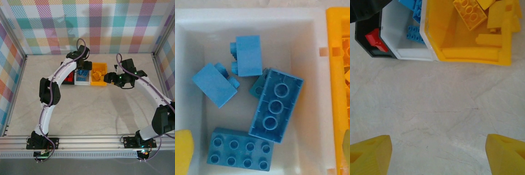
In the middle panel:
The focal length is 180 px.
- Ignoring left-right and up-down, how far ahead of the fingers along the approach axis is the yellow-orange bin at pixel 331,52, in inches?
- 2.4 in
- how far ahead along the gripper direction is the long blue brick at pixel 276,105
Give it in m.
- 0.061 m
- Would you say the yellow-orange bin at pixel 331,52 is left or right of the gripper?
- Right
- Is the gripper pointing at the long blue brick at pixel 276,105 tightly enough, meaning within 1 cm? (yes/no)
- No
